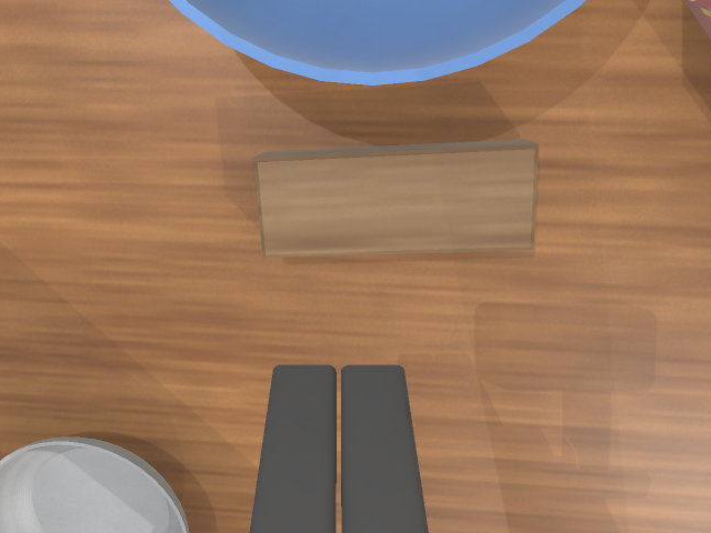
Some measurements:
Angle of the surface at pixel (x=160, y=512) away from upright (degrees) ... 90
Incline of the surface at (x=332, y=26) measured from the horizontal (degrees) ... 54
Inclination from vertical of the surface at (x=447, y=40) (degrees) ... 23
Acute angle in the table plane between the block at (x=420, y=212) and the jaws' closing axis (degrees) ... 3
